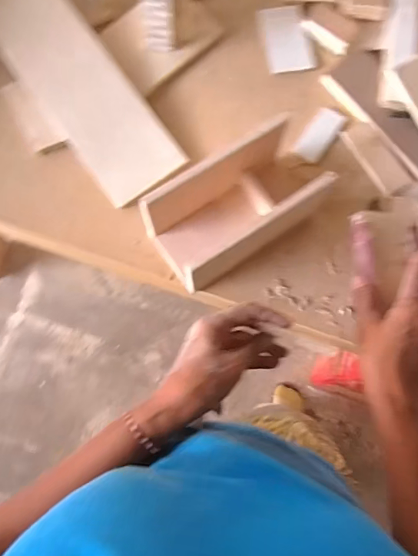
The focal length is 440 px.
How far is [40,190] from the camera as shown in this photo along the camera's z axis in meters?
0.52

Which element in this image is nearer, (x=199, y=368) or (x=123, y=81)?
(x=199, y=368)

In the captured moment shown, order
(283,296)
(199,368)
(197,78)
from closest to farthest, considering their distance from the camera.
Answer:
(199,368) → (283,296) → (197,78)

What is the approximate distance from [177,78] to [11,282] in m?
0.92

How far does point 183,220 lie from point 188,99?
0.15 meters

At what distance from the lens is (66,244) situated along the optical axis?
0.51 meters

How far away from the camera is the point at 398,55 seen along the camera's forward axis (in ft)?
1.80

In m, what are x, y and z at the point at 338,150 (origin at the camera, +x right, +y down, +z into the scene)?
(0.156, -0.151, 0.537)

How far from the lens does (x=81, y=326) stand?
1.27 metres

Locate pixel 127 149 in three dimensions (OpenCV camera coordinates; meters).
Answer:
(-0.094, -0.147, 0.523)

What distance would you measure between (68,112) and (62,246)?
158 mm

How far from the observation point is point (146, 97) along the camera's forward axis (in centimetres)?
54.4

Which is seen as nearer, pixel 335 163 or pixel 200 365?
pixel 200 365

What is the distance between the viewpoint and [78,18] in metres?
0.54

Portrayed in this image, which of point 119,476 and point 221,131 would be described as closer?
point 119,476

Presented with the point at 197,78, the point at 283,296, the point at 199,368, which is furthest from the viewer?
the point at 197,78

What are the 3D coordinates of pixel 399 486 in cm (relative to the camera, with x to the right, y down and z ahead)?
(14.9, 16.4, 33.2)

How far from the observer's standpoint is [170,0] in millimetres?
490

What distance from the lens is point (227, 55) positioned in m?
0.57

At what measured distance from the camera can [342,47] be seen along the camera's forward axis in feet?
1.85

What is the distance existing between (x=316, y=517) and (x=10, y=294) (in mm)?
1208

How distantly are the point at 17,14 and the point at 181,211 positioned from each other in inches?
11.82

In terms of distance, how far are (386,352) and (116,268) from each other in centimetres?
30.2
